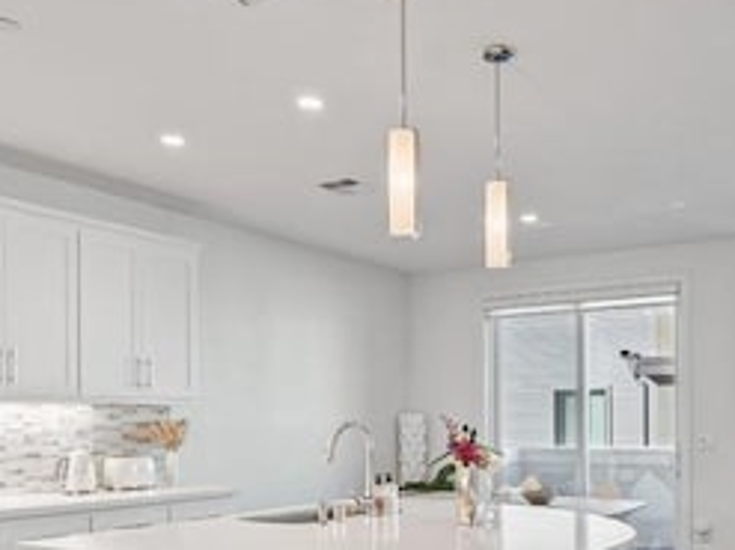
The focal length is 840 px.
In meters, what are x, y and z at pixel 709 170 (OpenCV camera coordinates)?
(1.84, -0.55, 4.41)

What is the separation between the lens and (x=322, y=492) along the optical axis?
6466mm

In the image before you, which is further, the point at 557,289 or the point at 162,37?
the point at 557,289

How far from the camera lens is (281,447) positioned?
20.1ft

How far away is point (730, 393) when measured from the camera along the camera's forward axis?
5748 mm

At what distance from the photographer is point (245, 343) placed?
234 inches

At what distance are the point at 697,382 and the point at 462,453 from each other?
3.73 meters

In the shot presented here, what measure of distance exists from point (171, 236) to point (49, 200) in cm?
72

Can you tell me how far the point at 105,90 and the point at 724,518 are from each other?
15.6 ft

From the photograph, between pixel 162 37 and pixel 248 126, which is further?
pixel 248 126

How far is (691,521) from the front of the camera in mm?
5757

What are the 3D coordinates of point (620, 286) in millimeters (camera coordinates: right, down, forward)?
(2000, 98, 6461)

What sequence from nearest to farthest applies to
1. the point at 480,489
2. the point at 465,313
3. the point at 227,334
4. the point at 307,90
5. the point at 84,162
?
1. the point at 480,489
2. the point at 307,90
3. the point at 84,162
4. the point at 227,334
5. the point at 465,313

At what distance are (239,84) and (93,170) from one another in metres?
1.65

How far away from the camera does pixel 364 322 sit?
23.5 feet

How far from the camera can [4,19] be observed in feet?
10.3

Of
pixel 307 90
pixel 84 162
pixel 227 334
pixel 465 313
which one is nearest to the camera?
pixel 307 90

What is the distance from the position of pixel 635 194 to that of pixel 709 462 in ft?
7.30

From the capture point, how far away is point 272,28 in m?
3.09

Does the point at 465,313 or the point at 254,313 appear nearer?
the point at 254,313

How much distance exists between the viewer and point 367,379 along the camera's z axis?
7.10 meters

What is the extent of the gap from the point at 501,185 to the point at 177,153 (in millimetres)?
2326

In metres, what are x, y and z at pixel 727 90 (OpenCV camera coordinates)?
(1.47, -0.74, 3.38)
